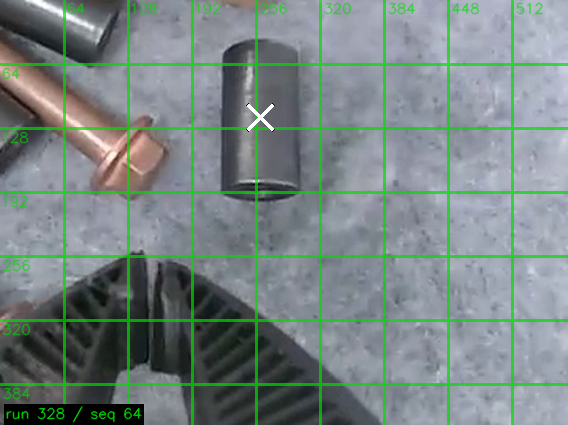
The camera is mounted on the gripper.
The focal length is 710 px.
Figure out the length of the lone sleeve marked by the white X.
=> approximately 0.037 m
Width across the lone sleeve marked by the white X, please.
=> approximately 0.018 m
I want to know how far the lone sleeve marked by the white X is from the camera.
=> approximately 0.161 m
